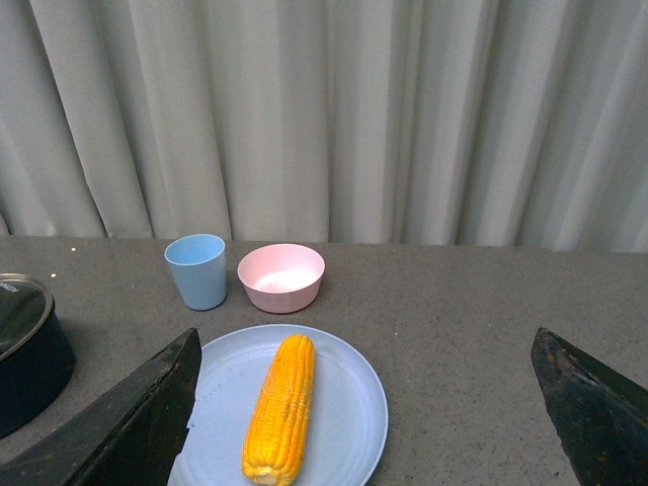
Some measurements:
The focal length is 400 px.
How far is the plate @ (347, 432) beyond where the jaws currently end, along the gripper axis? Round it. I'd say 16 centimetres.
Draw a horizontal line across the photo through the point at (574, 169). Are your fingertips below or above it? In the photo, the fingertips are below the point at (574, 169).
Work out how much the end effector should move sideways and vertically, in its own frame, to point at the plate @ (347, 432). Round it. Go 1 centimetre right and 27 centimetres down.
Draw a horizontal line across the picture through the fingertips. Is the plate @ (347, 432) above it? No.
